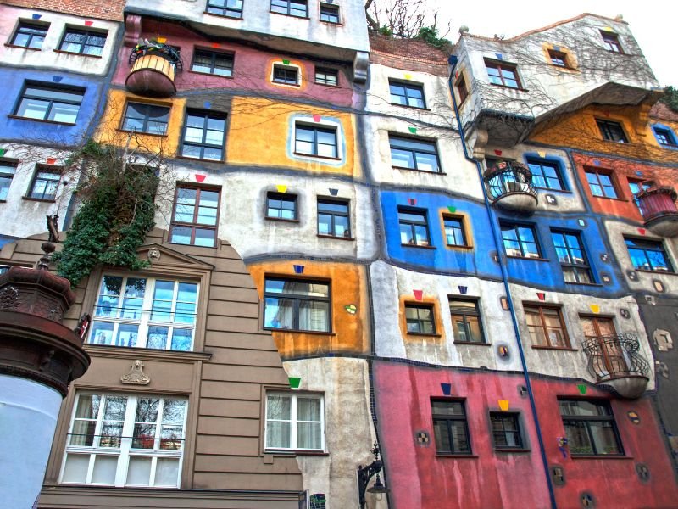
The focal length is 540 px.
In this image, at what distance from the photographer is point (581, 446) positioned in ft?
45.7

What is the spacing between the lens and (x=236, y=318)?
512 inches

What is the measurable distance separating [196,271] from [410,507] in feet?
24.0

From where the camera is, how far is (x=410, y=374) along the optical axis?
1345 cm

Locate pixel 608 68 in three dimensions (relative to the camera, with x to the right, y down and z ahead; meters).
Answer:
(10.58, -7.31, 21.41)

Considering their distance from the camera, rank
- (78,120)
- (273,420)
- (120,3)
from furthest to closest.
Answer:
(120,3) > (78,120) > (273,420)

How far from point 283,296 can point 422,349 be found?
3814mm

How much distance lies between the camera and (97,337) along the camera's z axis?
12.0 meters

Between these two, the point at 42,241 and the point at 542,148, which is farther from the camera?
the point at 542,148

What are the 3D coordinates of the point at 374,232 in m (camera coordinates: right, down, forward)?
(1.01, -0.64, 15.63)

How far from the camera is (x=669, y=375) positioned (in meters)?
15.6

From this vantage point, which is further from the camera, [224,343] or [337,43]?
[337,43]

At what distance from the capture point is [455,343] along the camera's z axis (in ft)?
46.9

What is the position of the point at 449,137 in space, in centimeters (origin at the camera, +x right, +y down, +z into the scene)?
(387, -411, 1905)

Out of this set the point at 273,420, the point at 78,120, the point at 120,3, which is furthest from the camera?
the point at 120,3

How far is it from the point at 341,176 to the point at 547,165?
8226mm

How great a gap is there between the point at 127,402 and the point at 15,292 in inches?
234

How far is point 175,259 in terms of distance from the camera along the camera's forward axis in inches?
530

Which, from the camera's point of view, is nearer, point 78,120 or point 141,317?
point 141,317

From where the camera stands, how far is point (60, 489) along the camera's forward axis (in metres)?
10.1

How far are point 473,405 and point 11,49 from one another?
16825 mm

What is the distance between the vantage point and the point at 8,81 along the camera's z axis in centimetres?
1577

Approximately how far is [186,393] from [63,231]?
513cm
